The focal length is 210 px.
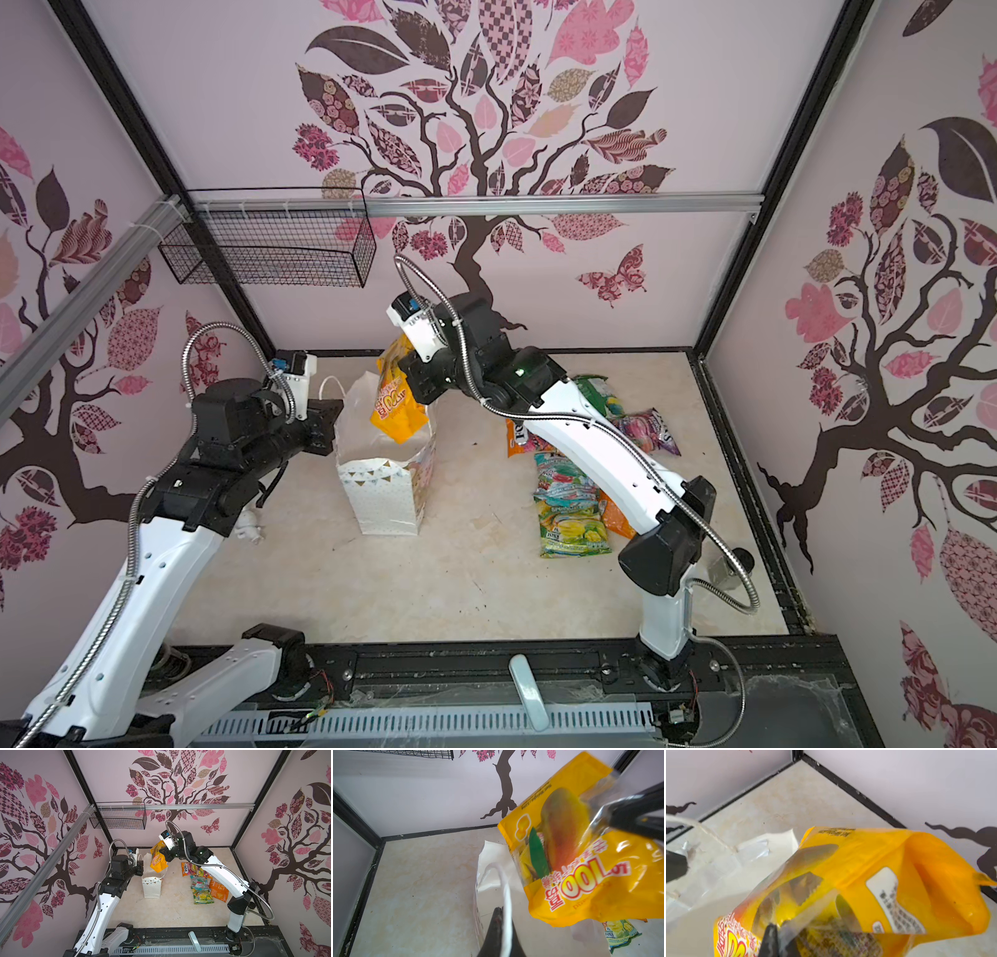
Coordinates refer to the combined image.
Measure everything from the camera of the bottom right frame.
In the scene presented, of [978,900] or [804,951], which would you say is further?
[978,900]

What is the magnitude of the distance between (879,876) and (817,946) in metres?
0.048

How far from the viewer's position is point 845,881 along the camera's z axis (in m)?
0.112

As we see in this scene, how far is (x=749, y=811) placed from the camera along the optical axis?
57.4 cm

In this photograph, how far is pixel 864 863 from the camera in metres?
0.121

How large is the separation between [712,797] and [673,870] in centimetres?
52.9

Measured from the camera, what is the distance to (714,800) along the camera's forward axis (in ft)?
1.974

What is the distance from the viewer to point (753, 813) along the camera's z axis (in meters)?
0.573

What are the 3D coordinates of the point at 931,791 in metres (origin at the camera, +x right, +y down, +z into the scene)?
(0.215, -0.133, 0.524)

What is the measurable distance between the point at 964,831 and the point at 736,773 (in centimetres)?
61.0

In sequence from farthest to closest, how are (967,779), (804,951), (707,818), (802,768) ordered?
(802,768)
(707,818)
(967,779)
(804,951)

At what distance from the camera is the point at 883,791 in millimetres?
606

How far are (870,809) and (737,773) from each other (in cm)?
42.4

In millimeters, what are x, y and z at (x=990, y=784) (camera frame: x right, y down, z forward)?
(278, -122, 448)

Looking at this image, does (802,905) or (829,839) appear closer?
(802,905)

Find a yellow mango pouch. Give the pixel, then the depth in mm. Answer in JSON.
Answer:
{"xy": [891, 871], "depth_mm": 129}

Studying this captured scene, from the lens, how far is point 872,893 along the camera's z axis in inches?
4.69

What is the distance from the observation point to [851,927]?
0.360 ft
